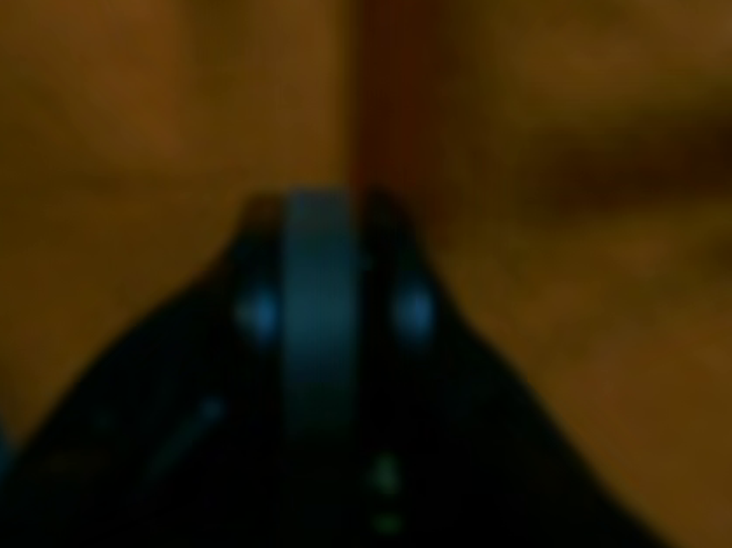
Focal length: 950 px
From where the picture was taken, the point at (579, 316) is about 5.3 inches away.
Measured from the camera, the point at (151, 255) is 5.6 inches away.
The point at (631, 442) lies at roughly 5.2 inches from the camera.
